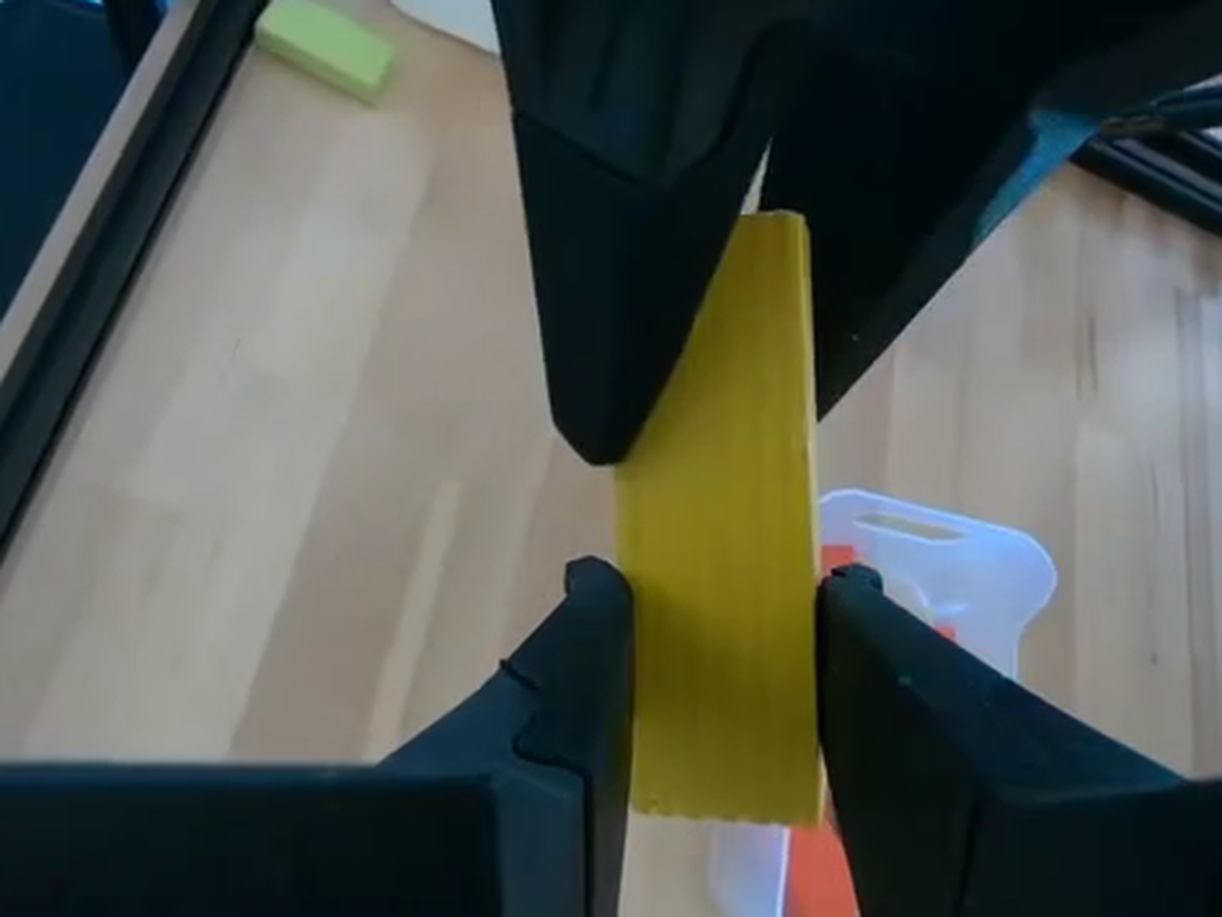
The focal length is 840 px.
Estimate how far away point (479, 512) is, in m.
0.388
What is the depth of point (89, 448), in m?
0.336
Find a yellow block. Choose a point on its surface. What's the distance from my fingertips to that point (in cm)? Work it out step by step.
Where the fingertips would meet: at (730, 605), depth ~ 11.0 cm
Yellow block: at (716, 502), depth ~ 10.3 cm
Forward = object depth - fingertip depth = 10.3 - 11.0 = -0.7 cm
Right of the fingertips ~ -0.2 cm
Down from the fingertips ~ -1.4 cm
Distance = sqrt(forward**2 + right**2 + down**2) = sqrt((-0.7)**2 + (-0.2)**2 + (-1.4)**2) = 1.6 cm
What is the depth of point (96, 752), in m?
0.308
